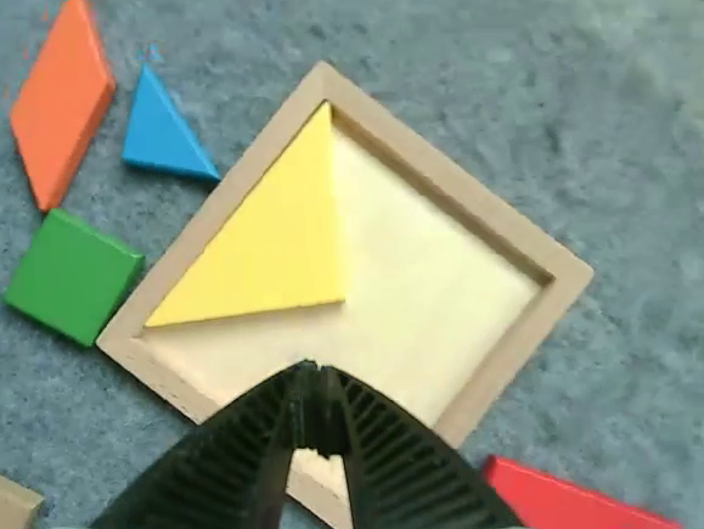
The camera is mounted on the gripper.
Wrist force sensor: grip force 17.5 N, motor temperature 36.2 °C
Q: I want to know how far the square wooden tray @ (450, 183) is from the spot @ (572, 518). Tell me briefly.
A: roughly 11.8 cm
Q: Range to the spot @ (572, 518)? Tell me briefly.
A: 18.0 cm, roughly.
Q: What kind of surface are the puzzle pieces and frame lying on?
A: A mottled grey surface
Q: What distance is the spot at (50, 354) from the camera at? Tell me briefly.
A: 19.0 cm.
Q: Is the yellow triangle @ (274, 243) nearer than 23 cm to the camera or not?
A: yes
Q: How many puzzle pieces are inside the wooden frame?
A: There is one piece inside the frame.
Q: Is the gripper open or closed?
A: Closed
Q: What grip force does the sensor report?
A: The sensor reports a grip force of 17.5 N.
